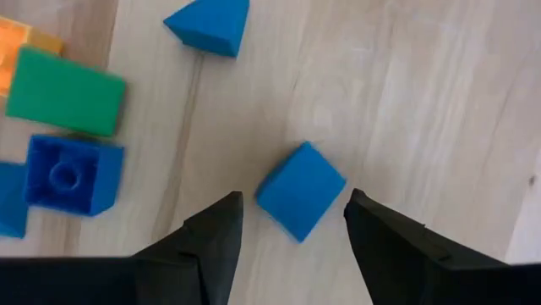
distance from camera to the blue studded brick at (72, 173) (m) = 0.126
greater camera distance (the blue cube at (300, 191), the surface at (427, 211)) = surface at (427, 211)
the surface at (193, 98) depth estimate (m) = 0.142
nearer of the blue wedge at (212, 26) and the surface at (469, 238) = blue wedge at (212, 26)
